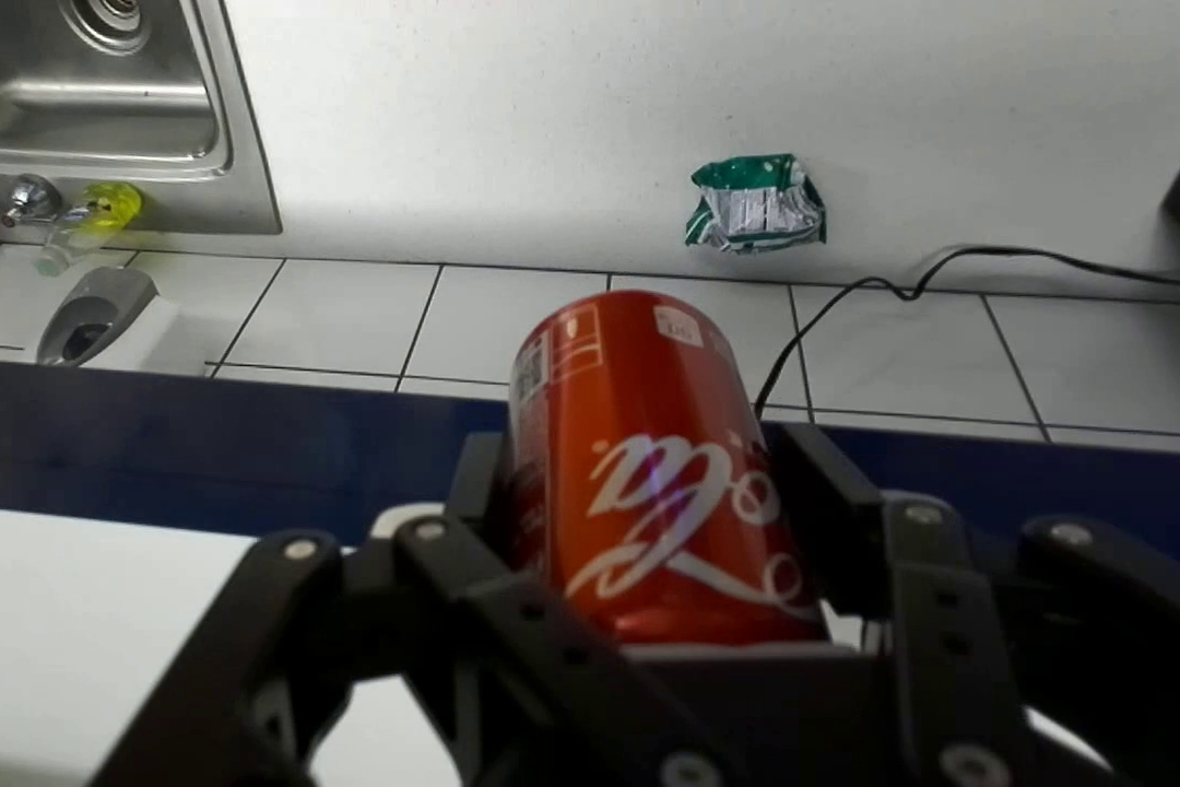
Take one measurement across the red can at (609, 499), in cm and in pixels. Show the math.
Physical size: about 5.0 cm
Opposite edges: (509, 533), (764, 449)
Size in pixels = sqrt((764 - 509)^2 + (533 - 449)^2) = 268 px
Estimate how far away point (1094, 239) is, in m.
0.818
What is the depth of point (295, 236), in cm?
98.2
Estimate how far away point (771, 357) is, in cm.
84.0
